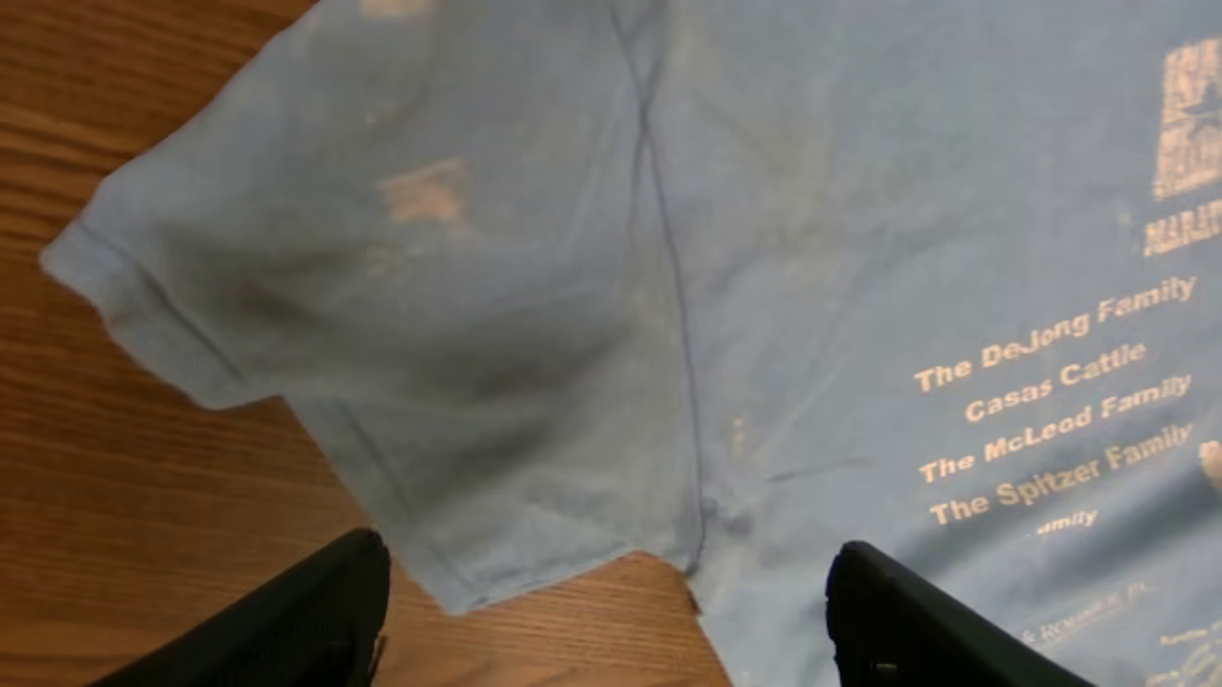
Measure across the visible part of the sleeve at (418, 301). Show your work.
Real span ~ 15.6 cm
Edges: (135, 358), (667, 251)
Span in pixels = sqrt((667 - 135)**2 + (358 - 251)**2) = 543 px
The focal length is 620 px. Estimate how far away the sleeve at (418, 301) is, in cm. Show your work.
Distance = focal length * real span / span in pixels = 620 * 15.6 / 543 = 17.8 cm
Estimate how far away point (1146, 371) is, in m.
0.240
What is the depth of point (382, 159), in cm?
17.7
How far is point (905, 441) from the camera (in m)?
0.232
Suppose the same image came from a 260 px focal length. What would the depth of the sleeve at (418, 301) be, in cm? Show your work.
Distance = focal length * real span / span in pixels = 260 * 15.6 / 543 = 7.5 cm
